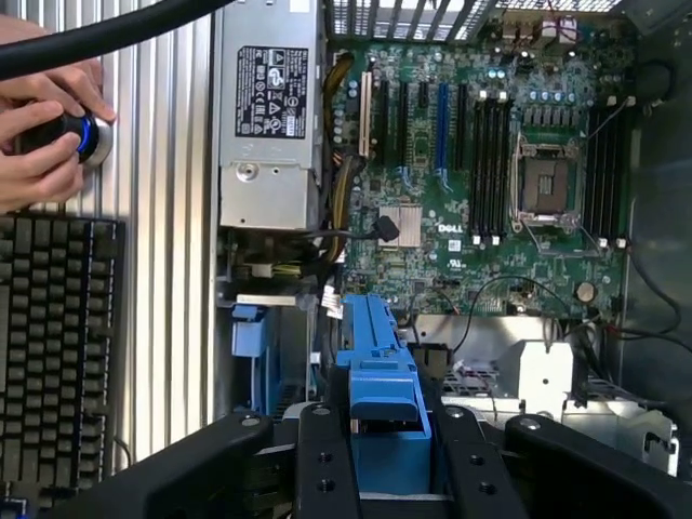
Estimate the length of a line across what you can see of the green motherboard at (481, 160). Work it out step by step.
Physical size ~ 29.1 cm
Edge pixels: (478, 313), (485, 42)
Size in pixels = sqrt((485 - 478)**2 + (313 - 42)**2) = 271 px
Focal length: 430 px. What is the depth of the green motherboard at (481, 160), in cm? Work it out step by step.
Depth = focal length * physical size / size in pixels = 430 * 29.1 / 271 = 46.2 cm
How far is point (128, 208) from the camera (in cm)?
47.8
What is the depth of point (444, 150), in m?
0.448
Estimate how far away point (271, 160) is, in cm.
30.7
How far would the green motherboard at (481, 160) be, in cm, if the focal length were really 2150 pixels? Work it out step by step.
Depth = focal length * physical size / size in pixels = 2150 * 29.1 / 271 = 230.9 cm
